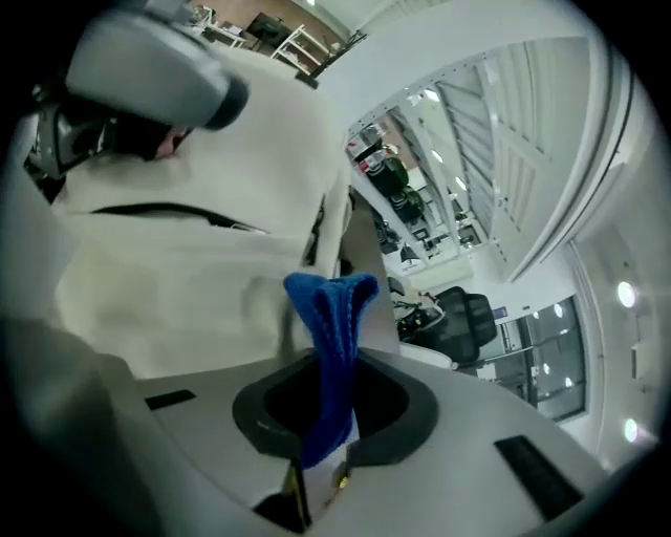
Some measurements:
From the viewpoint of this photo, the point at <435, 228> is 57.4in away.
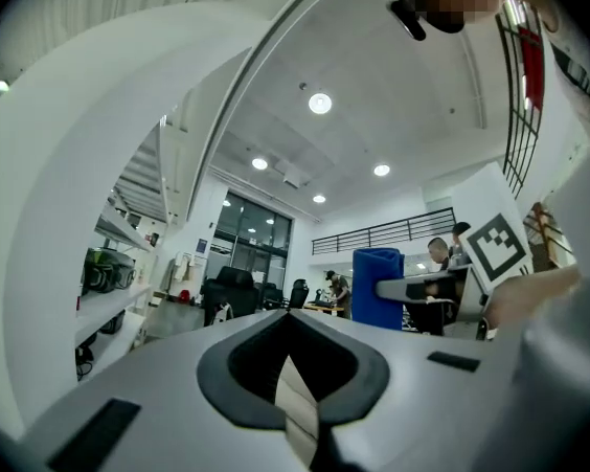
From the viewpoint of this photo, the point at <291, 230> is 304.6in away.
